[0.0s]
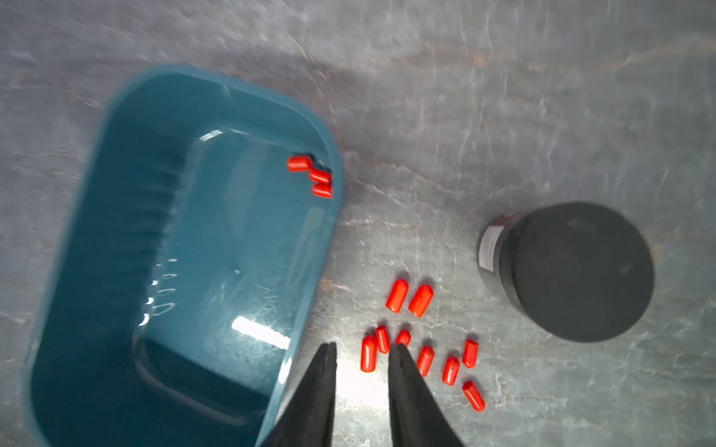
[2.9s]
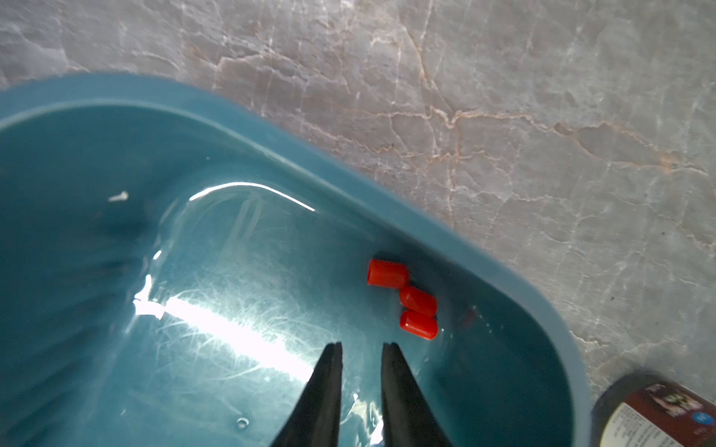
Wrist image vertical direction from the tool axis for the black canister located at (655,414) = down
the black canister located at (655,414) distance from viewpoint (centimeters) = 12.9
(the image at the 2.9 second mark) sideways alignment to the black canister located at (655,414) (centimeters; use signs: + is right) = +15.1
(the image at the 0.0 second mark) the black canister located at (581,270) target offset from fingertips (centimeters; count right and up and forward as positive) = +11.4, +0.6, +4.3
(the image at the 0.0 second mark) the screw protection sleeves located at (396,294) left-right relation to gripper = right
